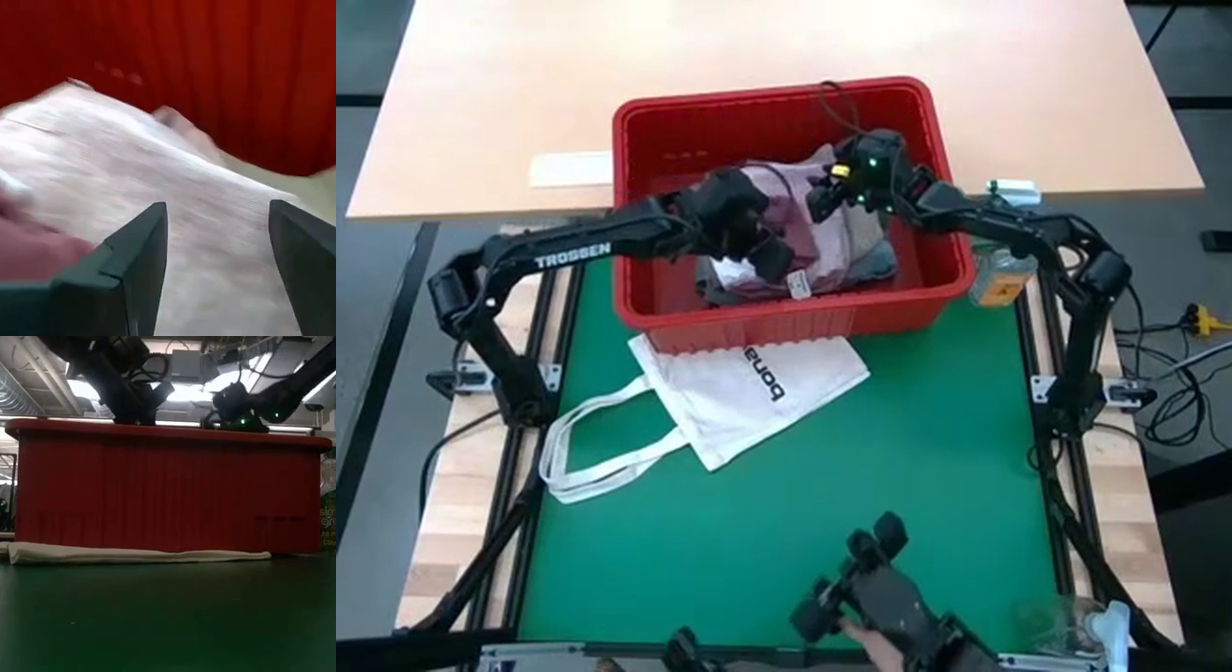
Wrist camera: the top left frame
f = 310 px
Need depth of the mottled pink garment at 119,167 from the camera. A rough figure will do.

16 centimetres

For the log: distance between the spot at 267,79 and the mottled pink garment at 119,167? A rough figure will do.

13 centimetres

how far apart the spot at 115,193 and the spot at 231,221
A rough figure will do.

6 centimetres

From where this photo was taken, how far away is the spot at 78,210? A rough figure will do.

16 centimetres

